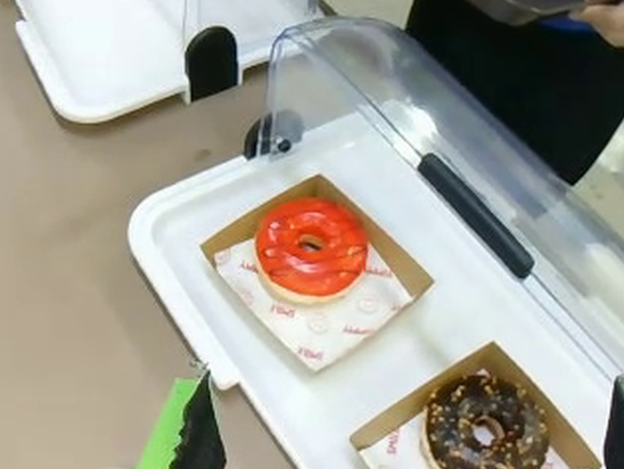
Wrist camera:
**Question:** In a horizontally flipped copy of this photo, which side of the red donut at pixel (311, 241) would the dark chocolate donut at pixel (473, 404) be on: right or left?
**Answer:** left

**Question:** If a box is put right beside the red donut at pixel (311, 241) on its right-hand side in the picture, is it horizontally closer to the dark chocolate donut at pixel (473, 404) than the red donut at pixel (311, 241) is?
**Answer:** yes

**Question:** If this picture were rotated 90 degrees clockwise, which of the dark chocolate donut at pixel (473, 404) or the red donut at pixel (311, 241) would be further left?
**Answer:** the dark chocolate donut

